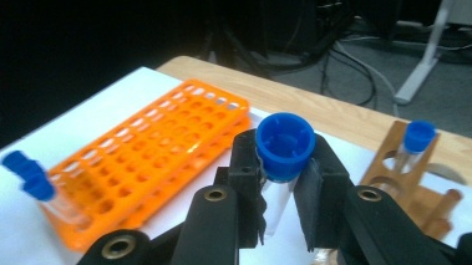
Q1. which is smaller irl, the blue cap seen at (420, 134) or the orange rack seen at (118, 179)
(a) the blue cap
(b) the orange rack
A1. (a)

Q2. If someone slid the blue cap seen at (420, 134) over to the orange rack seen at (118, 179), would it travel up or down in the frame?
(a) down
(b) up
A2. (a)

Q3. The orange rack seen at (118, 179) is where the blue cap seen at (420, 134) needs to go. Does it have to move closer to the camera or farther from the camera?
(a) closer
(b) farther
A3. (b)

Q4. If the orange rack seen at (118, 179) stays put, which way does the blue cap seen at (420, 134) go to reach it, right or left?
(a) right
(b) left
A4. (b)

